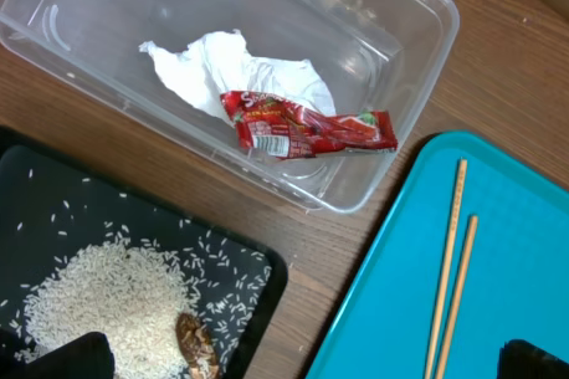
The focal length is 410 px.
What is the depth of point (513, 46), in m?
0.427
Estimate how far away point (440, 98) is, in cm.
41.0
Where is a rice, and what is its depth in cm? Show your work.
Position in the image: (116, 293)
Edges: (41, 284), (175, 339)
Size in the image = √((175 - 41)² + (339 - 284)²) = 145 px
Actual size ≈ 12.1 cm
Depth = focal length · actual size / size in the image = 410 · 12.1 / 145 = 34.2 cm
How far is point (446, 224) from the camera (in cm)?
40.8
